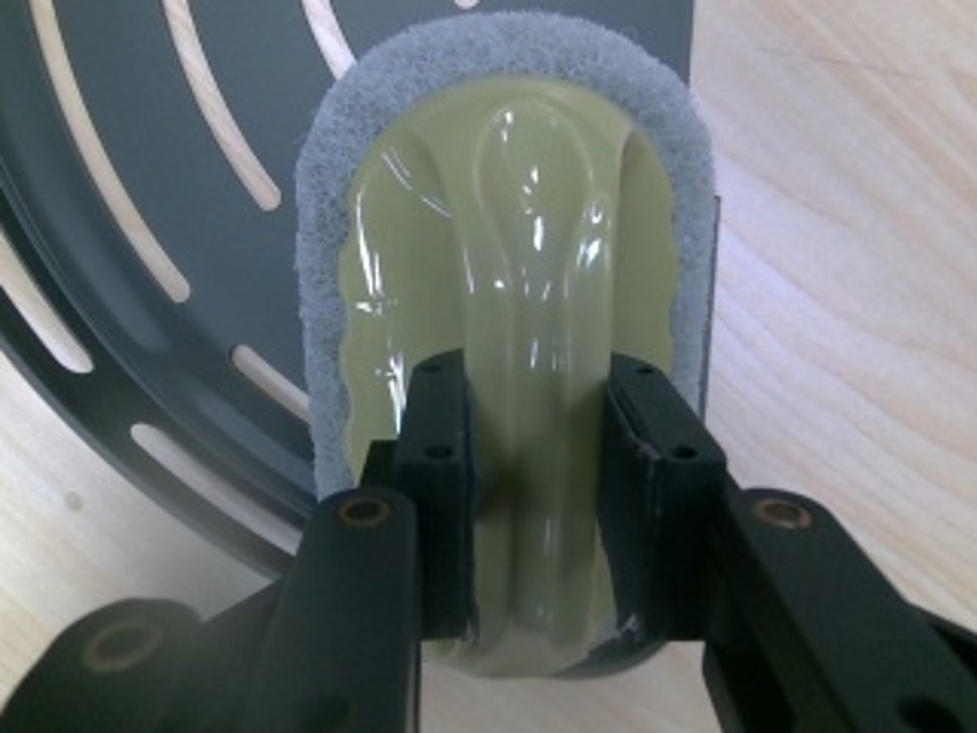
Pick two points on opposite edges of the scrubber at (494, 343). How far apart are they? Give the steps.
Real size ≈ 8.7 cm
Edge pixels: (306, 343), (706, 343)
Size in pixels = 706 − 306 = 400 px
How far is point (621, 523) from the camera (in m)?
0.087
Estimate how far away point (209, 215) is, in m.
0.200
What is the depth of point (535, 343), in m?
0.094
